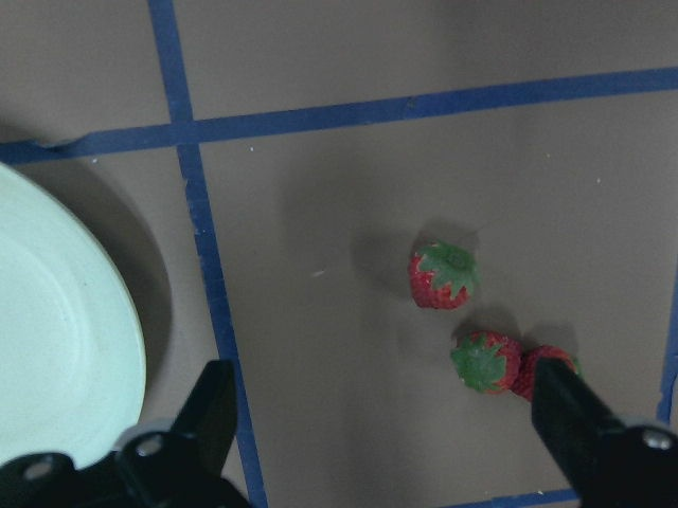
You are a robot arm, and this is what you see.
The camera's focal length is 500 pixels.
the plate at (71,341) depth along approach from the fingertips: 6.8 cm
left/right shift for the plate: left 14.3 cm
